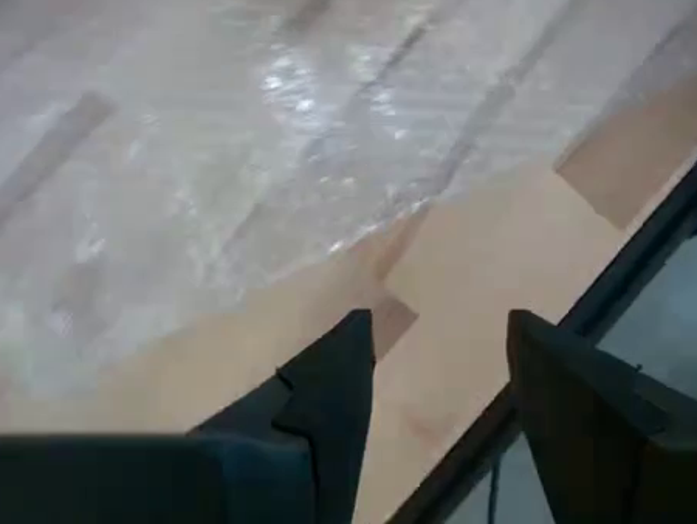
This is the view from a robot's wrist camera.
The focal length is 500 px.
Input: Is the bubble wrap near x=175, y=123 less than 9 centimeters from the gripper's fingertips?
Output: No
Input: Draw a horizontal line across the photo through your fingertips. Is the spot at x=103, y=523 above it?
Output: No
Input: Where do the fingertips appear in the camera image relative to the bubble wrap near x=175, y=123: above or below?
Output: Below
